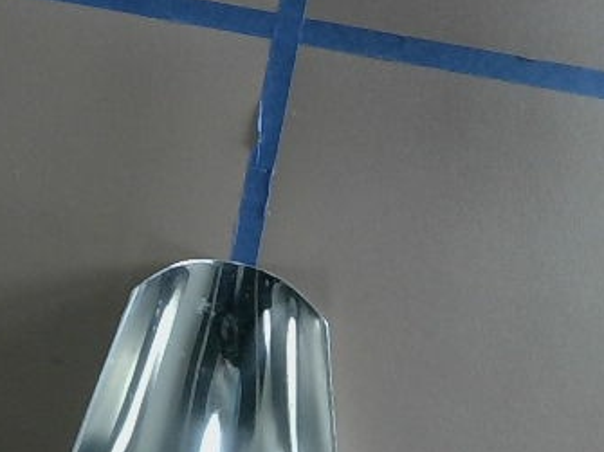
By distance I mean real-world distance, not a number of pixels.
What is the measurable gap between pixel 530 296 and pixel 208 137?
0.441 ft

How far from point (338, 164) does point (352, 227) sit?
0.024 m

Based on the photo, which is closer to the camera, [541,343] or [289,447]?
[289,447]

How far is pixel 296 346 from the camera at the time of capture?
0.305m

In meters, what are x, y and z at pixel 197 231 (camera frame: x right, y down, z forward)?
(-0.039, 0.002, 0.310)

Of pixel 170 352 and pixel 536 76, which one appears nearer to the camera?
pixel 170 352

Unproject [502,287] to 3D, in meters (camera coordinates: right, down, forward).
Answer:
(0.074, 0.023, 0.322)

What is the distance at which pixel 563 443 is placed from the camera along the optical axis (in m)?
0.327

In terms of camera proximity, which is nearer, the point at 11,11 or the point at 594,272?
the point at 11,11

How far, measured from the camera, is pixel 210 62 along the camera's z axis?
30.8 centimetres

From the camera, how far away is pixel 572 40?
0.320 m

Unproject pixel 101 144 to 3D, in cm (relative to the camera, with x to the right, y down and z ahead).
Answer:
(-7.5, -3.0, 30.6)

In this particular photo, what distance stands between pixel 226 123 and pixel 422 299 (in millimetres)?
99

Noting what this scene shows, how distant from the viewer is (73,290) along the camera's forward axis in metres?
0.307

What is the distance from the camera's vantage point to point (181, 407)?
11.49 inches

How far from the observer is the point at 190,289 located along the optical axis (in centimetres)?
30.1

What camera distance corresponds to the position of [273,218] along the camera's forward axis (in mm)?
313

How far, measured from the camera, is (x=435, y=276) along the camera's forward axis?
12.58 inches

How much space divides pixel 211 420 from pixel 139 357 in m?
0.034

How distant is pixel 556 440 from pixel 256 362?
0.388ft

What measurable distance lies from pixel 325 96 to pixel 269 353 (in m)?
0.097
